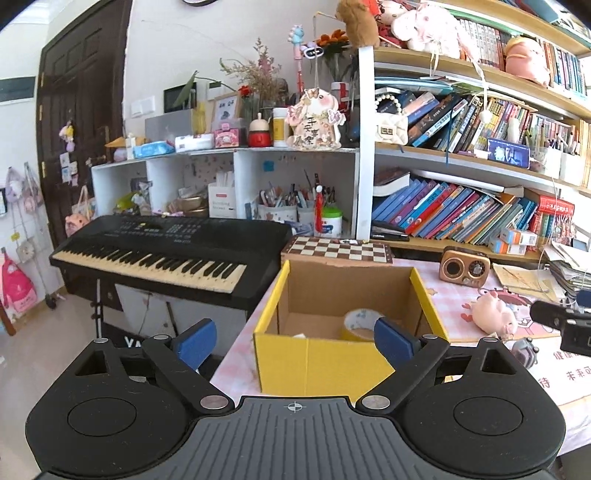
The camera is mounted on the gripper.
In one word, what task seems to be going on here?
Packing
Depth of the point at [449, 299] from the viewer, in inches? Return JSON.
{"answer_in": 22.7}
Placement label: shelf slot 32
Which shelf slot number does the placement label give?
The label gives shelf slot 32.
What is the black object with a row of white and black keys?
It is an electronic keyboard.
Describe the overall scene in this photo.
A robot gripper is facing a cluttered table with an open cardboard box on it. An electronic keyboard stands to the left, and shelves packed with books and soft toys line the right side. Behind the table is a white shelf unit holding pens, containers and decorations, with a dark door at the far left.
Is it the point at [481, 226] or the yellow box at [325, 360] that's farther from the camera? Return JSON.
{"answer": "point at [481, 226]"}
